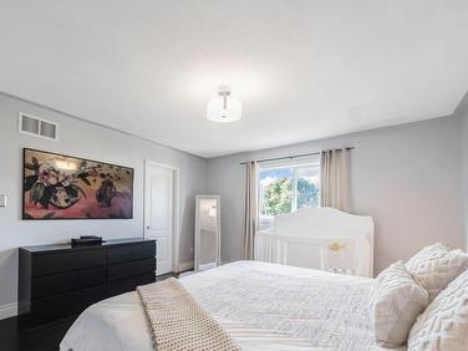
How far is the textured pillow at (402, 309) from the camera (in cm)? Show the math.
Edge pixels: (398, 261), (398, 347)
Actual size ≈ 37.0 cm
Size in pixels = 347 - 261 = 86 px
Focal length ≈ 250 px
Distance = focal length · actual size / size in pixels = 250 · 37.0 / 86 = 107.6 cm
